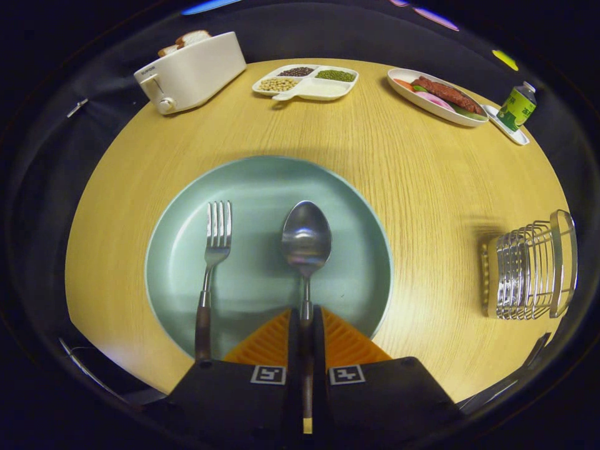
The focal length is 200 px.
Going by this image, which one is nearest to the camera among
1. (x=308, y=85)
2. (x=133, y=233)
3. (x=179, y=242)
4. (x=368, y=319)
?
(x=368, y=319)

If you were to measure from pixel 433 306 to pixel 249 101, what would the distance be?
1.275ft

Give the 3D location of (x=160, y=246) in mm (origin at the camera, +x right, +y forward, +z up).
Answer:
(-127, 154, -21)

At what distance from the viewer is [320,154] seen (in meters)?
0.205

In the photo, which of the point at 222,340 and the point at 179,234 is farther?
the point at 179,234

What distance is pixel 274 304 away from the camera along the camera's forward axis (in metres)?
0.147

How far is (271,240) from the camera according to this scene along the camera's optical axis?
6.58 inches

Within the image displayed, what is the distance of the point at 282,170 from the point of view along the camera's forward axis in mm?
176

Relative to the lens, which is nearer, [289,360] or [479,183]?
[289,360]

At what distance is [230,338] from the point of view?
0.134m

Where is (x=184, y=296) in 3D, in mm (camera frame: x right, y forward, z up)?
(-103, 150, -71)

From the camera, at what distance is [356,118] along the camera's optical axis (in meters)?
0.226

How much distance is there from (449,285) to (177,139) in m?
0.402

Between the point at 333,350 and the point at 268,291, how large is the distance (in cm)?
7.9

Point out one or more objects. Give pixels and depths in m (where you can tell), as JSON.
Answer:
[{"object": "pale green plate", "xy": [255, 187], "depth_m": 0.183}, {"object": "metal spoon", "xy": [305, 240], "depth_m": 0.155}, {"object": "white toaster", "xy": [192, 71]}, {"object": "metal fork", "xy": [215, 240], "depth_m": 0.167}, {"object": "wire cutlery holder", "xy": [529, 269]}, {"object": "small green bottle", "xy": [517, 105]}]

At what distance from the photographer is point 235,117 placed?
251 millimetres

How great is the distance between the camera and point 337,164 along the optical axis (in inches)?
7.79

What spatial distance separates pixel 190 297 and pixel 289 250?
100mm
